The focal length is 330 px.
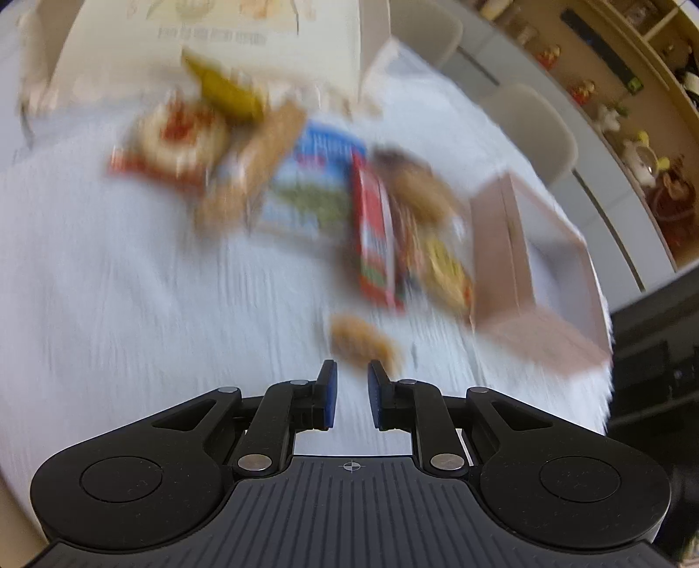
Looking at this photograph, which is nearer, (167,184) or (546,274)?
(167,184)

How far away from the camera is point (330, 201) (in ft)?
0.803

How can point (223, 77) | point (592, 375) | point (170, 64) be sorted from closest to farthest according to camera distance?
point (223, 77), point (170, 64), point (592, 375)

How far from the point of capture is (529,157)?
2.905 feet

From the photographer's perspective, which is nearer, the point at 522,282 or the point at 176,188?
the point at 176,188

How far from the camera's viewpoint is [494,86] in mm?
1047

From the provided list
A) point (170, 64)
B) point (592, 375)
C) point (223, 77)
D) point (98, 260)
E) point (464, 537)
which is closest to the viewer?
point (464, 537)

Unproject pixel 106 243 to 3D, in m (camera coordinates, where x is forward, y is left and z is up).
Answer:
(0.164, 0.154, 0.030)

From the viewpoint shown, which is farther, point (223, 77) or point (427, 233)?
point (427, 233)

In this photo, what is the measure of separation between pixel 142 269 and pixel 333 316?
0.427ft

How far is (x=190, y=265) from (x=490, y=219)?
0.982 feet

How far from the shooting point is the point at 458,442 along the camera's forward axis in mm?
67

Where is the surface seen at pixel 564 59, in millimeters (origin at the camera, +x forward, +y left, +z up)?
(942, -957, 1034)

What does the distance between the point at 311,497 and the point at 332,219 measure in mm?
207

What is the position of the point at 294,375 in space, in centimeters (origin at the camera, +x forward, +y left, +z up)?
(19.2, 3.4, -5.1)

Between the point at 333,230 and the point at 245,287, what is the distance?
7.7 centimetres

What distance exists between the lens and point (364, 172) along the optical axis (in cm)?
26.3

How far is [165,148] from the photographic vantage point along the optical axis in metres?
0.189

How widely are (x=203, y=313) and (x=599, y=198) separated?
1409 mm

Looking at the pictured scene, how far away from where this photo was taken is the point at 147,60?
212mm

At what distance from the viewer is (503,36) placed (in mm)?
903

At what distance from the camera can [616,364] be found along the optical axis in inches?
68.60

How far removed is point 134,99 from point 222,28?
11.2 centimetres
